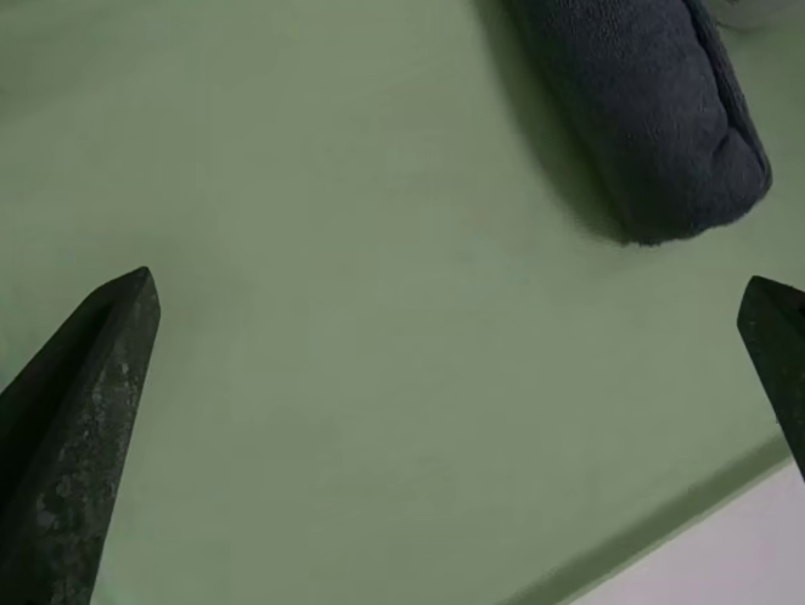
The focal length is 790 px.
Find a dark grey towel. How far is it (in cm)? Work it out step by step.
Location: (615, 26)
Edges: (563, 105), (714, 24)
Size in the image = √((714 - 563)² + (105 - 24)²) = 171 px
Actual size ≈ 5.6 cm
Distance = focal length × actual size / size in the image = 790 × 5.6 / 171 = 25.9 cm
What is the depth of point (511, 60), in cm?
29.7
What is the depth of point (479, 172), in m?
0.290
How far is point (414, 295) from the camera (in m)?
0.280
